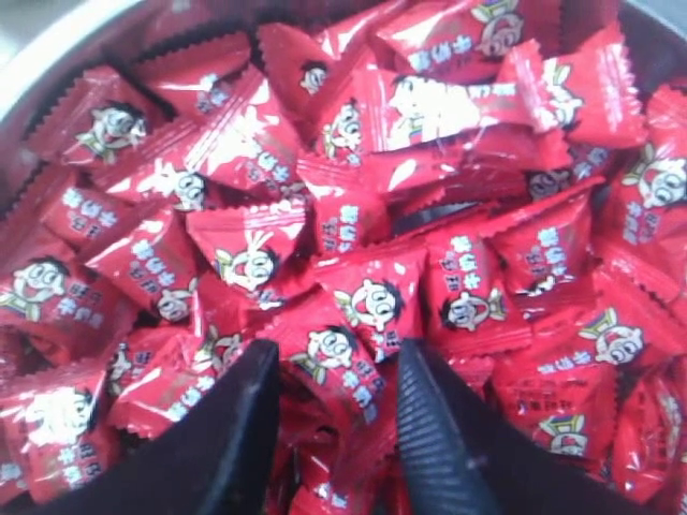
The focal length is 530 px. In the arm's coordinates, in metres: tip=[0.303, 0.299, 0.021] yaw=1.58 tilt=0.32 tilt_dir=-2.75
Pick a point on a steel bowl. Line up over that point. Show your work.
Steel bowl: at (99, 31)
Where the gripper would land: (342, 367)
Gap right in the picture ≈ -0.057 m
Gap up in the picture ≈ 0.077 m
Picture right, in the arm's axes = (cos(yaw), sin(yaw)) = (cos(1.58), sin(1.58)) = (-0.009, 1.000)
Picture up, in the arm's axes = (-sin(yaw), cos(yaw)) = (-1.000, -0.009)
Move = gap right × picture right + gap up × picture up = -0.057 × (-0.009, 1.000) + 0.077 × (-1.000, -0.009) = (-0.076, -0.058) m
Target = tip + move = (0.303, 0.299) + (-0.076, -0.058) = (0.227, 0.241) m
Length of the move = √((-0.076)² + (-0.058)²) = 0.096 m
Lined up already (within 0.02 m)? 0.096 ≥ 0.02, so no
